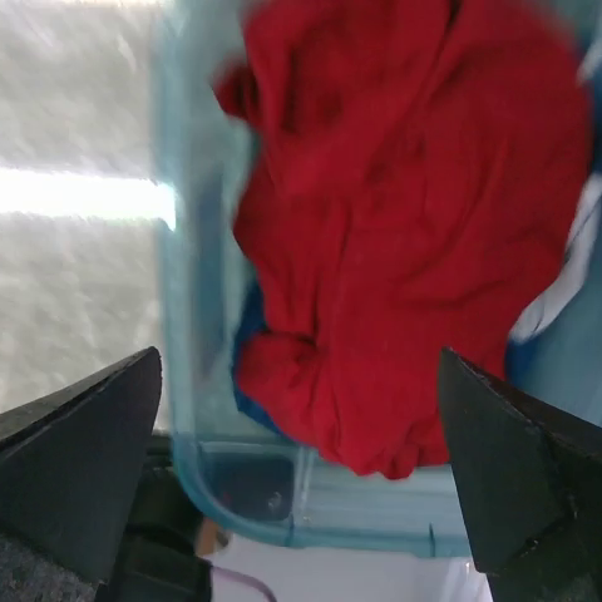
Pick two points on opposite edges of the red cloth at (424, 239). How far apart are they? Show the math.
Physical size ≈ 18.8 cm
Endpoints: (236, 239), (566, 239)
Size in the image = 566 - 236 = 330 px
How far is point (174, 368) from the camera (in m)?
0.271
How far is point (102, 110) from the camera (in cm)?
28.9
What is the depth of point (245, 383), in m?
0.331
